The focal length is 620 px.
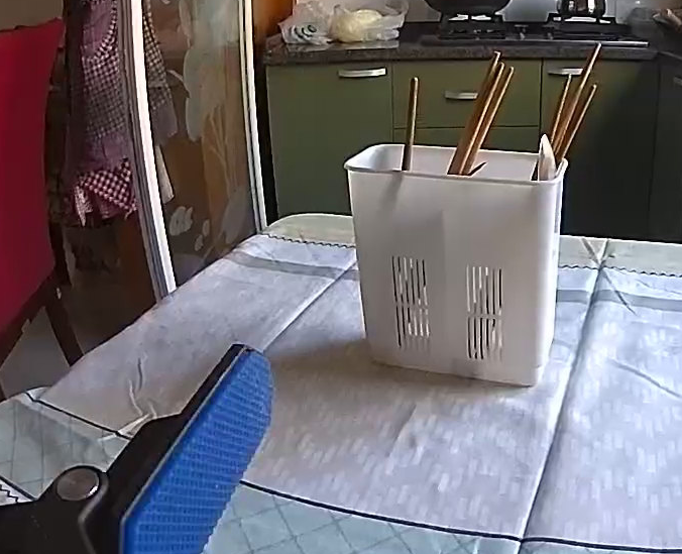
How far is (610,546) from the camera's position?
287mm

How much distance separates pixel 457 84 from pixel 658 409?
1.594 meters

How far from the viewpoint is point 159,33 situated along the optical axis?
1126mm

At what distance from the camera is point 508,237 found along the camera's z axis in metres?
0.375

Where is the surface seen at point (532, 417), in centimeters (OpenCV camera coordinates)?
(12.3, 9.6, 39.6)

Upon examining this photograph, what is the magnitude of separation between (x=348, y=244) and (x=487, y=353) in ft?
0.954

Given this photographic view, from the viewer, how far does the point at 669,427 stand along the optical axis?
359mm

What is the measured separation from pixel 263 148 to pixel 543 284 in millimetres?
1675

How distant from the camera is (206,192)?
4.787ft

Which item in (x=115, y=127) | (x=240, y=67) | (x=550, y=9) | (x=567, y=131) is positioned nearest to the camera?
(x=567, y=131)

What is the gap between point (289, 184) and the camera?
79.33 inches

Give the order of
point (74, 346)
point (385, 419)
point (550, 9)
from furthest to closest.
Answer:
point (550, 9) > point (74, 346) > point (385, 419)

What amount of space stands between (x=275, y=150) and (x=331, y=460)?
167.6 centimetres

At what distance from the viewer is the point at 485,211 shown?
14.69 inches

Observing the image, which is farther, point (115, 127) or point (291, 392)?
point (115, 127)

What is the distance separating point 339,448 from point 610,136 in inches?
69.00

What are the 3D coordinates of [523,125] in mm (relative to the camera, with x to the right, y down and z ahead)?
(563, -472, 1840)

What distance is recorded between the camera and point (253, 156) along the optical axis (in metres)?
1.871

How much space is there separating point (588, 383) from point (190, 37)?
1.188 m

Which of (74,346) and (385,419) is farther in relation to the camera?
(74,346)

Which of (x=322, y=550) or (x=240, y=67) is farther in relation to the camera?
(x=240, y=67)

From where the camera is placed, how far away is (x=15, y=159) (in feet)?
3.739

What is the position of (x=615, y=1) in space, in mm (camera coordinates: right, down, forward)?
(1045, -1080, 2087)
